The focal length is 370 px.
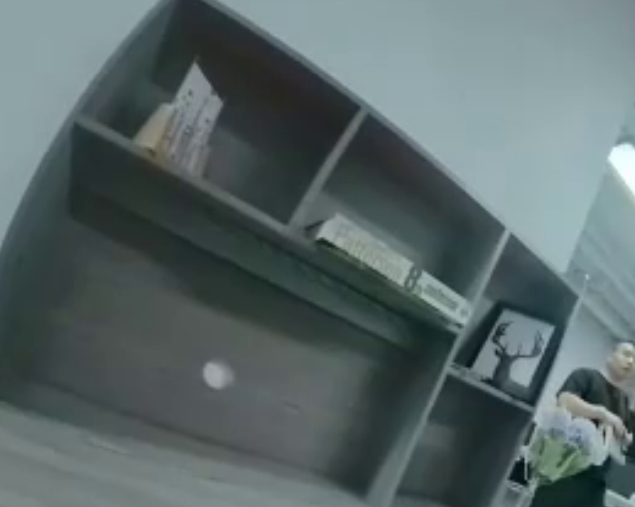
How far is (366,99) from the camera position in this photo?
2.392ft

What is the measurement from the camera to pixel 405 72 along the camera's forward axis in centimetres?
75.5

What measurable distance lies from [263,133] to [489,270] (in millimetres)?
432

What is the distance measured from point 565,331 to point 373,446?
46.2 centimetres

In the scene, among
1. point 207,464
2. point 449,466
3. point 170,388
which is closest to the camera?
point 207,464

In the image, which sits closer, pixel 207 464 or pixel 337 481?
pixel 207 464

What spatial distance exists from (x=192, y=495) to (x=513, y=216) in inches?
31.46

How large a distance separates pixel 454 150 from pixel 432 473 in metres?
0.697

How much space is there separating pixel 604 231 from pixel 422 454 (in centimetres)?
305.8

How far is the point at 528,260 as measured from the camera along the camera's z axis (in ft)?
2.135

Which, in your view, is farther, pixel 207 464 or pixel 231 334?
pixel 231 334

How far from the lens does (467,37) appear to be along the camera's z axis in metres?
0.799

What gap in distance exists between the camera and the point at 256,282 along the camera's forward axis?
637 millimetres

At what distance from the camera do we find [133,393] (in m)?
0.576

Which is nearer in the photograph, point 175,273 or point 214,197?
point 214,197

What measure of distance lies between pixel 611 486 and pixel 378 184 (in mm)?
2644

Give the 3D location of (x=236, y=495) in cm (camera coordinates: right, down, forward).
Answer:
(-12.6, 29.5, 43.2)

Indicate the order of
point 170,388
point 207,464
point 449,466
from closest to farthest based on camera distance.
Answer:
point 207,464 → point 170,388 → point 449,466

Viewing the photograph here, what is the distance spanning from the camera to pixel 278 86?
0.608 m

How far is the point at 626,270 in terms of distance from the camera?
277.5 centimetres

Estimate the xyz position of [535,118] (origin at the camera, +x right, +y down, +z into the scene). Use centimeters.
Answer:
(49.3, -36.4, 82.5)

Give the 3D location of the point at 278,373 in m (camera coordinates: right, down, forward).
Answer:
(-0.073, 0.197, 0.633)

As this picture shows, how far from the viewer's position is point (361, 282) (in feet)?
1.910
